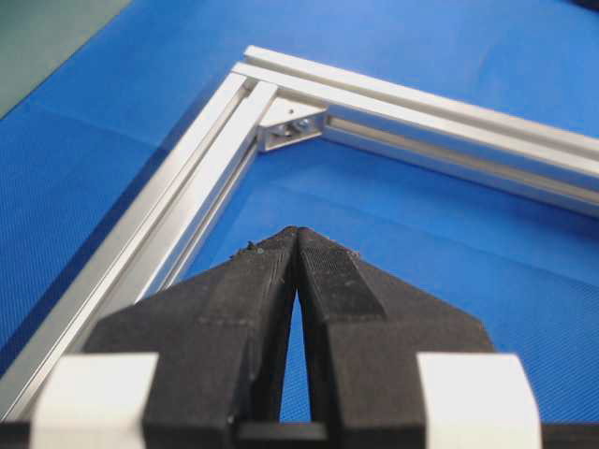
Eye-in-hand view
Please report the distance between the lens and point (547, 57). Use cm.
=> 41.1 centimetres from the camera.
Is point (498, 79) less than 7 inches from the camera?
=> no
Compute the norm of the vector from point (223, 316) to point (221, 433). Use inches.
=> Around 0.8 inches, point to point.
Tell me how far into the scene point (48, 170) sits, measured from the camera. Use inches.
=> Estimated at 12.3 inches.
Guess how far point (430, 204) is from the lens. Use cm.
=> Its depth is about 31.5 centimetres.
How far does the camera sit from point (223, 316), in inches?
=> It's roughly 3.2 inches from the lens.
